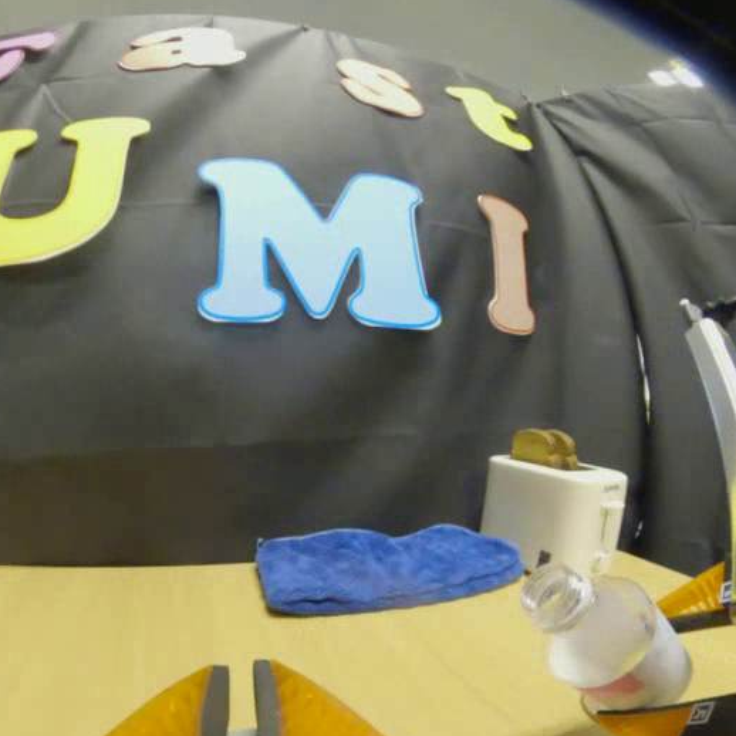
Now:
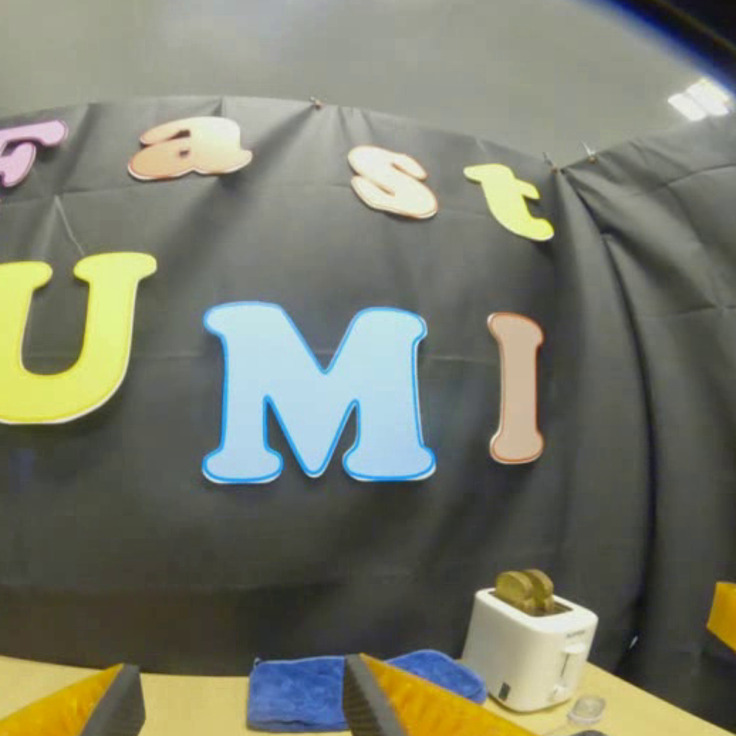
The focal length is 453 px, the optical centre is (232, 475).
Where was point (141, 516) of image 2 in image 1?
[127, 364]
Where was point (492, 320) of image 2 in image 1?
[481, 200]
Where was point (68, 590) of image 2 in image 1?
[39, 459]
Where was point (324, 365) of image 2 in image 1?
[324, 216]
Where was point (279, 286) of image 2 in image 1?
[274, 151]
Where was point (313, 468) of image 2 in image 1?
[317, 308]
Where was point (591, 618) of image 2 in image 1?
[620, 476]
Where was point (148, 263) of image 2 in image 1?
[141, 125]
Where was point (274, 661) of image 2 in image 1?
[282, 538]
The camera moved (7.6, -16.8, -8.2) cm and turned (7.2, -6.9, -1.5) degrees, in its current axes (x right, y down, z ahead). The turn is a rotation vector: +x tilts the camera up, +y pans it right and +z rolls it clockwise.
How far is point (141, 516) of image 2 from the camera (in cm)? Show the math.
In image 1: (127, 364)
Lens distortion: too large to triangulate
Estimated depth ~ 68.8 cm
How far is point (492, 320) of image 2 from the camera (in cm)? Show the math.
In image 1: (481, 200)
Lens distortion: too large to triangulate
Estimated depth ~ 72.1 cm
